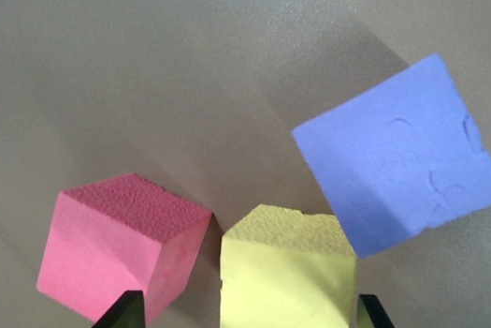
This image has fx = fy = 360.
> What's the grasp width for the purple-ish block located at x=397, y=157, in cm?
6.0 cm
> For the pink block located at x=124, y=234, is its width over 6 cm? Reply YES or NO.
YES
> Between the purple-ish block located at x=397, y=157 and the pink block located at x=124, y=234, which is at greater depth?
the pink block
